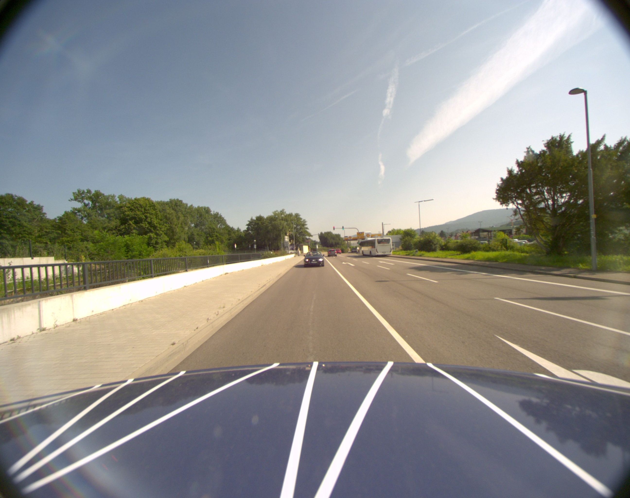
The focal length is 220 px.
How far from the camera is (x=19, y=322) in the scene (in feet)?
13.3

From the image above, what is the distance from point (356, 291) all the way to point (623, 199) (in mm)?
14379

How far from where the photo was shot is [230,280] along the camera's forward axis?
1236cm

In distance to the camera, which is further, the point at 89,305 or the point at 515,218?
the point at 515,218

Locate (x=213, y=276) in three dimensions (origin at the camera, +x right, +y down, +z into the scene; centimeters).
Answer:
(-609, 150, 1314)

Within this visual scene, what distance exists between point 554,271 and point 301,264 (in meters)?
18.9

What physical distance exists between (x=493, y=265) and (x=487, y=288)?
27.9ft

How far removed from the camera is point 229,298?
24.4ft

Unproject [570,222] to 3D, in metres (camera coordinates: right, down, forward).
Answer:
(15.59, -1.77, 13.56)

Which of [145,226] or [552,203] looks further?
[145,226]

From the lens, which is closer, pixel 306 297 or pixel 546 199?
pixel 306 297

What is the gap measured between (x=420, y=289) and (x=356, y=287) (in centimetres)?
242

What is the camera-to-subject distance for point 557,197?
1401 cm

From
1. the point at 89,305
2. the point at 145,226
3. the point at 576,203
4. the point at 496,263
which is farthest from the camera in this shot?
the point at 145,226

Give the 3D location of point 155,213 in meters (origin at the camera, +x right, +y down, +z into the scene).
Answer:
(-44.90, -10.54, 61.83)

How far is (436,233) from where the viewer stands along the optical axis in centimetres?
3167

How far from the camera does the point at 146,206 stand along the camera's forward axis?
201 feet

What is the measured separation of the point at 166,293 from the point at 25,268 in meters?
13.7

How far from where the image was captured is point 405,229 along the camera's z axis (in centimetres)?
5534

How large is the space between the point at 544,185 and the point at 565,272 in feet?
19.3

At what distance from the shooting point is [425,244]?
103 feet

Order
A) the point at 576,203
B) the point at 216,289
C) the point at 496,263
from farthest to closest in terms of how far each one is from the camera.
the point at 496,263 > the point at 576,203 > the point at 216,289

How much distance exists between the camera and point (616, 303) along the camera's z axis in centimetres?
584
